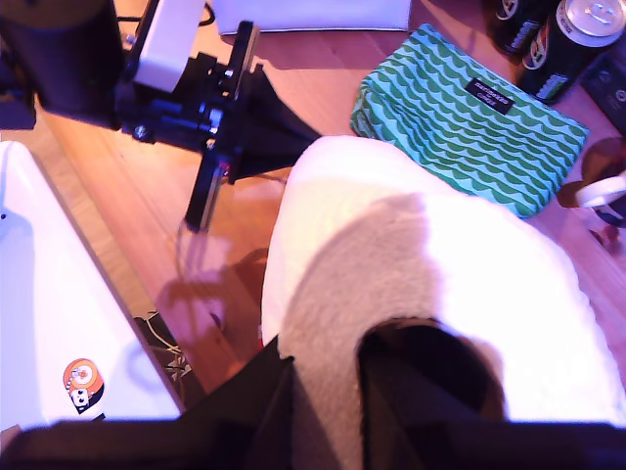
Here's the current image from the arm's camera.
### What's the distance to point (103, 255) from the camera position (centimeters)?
Looks like 47.5 cm.

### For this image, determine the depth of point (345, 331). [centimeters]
Somewhere near 9.1 cm.

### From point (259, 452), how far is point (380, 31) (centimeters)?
It's about 53.7 cm.

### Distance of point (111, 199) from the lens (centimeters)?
About 49.0 cm.

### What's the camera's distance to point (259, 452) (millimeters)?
I'd estimate 76 mm.

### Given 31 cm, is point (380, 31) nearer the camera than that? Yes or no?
No

